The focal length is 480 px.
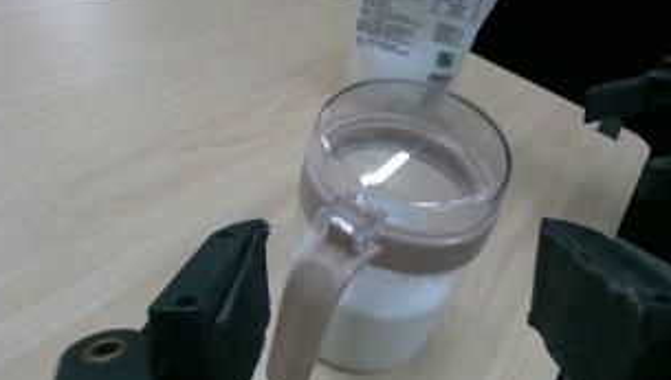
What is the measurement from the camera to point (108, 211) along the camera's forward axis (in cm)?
26.8

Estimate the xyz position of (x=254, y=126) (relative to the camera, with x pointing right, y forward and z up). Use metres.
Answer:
(-0.058, 0.354, 0.046)

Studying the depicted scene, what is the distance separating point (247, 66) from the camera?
1.380 ft

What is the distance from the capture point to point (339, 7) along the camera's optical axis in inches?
22.67

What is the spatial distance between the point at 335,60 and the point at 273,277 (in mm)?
273

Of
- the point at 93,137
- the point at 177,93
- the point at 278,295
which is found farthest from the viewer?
the point at 177,93

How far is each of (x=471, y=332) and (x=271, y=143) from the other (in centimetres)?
18.6

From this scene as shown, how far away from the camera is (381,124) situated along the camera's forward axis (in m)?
0.210

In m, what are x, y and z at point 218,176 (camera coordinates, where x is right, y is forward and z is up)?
(-0.073, 0.306, 0.008)

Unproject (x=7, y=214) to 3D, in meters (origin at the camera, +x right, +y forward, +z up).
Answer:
(-0.168, 0.255, -0.013)

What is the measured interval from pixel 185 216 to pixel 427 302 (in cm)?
15.3

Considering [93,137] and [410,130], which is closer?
[410,130]

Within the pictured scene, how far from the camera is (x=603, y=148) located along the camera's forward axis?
43.0 centimetres

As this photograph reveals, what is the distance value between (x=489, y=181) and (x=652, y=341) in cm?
13.0

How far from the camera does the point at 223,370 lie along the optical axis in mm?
74

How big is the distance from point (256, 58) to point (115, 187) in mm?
200

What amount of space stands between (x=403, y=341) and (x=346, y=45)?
362 mm

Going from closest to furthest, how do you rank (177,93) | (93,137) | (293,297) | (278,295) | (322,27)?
(293,297) < (278,295) < (93,137) < (177,93) < (322,27)

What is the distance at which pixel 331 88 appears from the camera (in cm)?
42.1

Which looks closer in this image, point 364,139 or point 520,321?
point 364,139

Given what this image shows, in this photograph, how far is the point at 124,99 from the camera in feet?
1.148

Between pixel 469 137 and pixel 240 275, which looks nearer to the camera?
pixel 240 275

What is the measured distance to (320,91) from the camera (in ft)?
1.353
